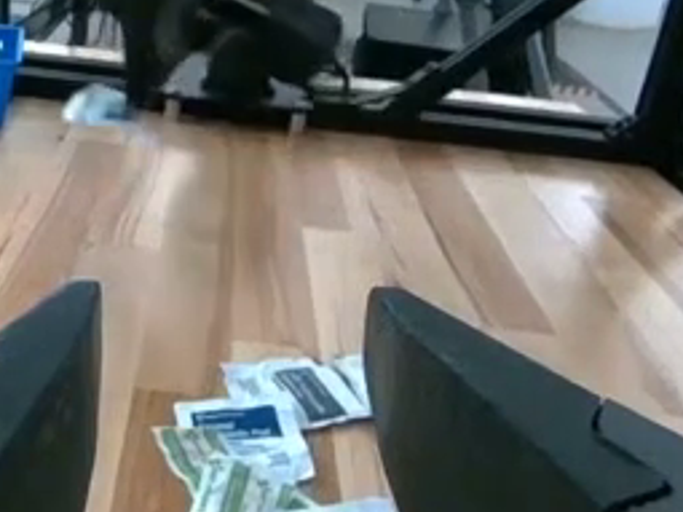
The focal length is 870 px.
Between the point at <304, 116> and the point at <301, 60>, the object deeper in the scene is the point at <304, 116>.
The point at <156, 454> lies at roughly 13.9 in from the camera.
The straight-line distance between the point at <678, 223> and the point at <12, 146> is 19.7 in.
